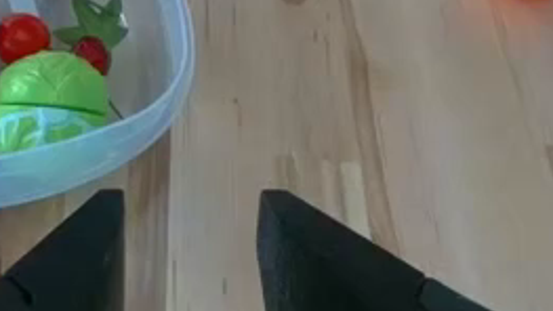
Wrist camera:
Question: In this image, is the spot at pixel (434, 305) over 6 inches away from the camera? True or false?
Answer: False

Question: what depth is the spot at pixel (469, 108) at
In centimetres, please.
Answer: It's about 35.6 centimetres away.

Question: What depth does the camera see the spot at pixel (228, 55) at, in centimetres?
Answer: The depth is 33.5 centimetres.

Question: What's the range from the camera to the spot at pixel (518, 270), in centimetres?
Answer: That's 31.8 centimetres.

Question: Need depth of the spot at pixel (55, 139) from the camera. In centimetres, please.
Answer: About 25.1 centimetres from the camera.

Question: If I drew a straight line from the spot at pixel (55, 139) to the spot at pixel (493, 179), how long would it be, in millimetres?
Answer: About 202 millimetres apart.

